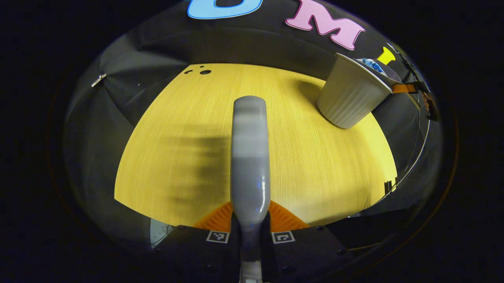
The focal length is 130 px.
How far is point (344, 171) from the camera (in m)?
0.27
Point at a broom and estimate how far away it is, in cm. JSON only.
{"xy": [249, 157], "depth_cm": 11.6}
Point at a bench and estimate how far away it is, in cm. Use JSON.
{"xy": [177, 129], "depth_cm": 28.8}
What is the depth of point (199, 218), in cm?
18.7
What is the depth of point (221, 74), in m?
0.47
